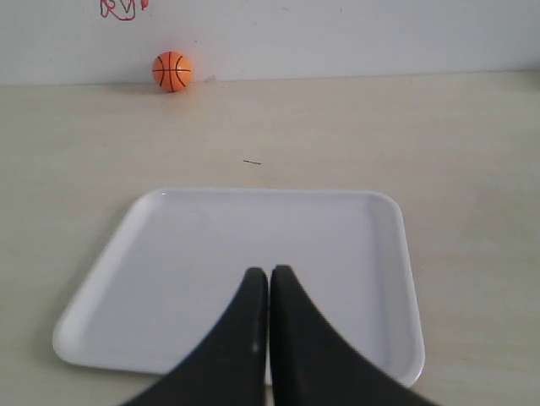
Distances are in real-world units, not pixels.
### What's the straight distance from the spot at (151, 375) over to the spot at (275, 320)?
230 millimeters

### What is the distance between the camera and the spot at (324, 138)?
518 millimeters

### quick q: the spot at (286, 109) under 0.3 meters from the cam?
nope

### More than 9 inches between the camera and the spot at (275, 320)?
nope

